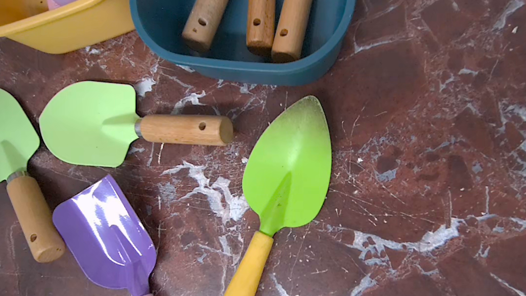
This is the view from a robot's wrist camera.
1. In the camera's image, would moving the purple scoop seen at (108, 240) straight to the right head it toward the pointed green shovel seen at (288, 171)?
Yes
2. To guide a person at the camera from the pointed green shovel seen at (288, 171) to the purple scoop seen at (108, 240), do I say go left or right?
Left
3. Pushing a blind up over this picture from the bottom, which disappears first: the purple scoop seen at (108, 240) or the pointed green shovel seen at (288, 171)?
The purple scoop
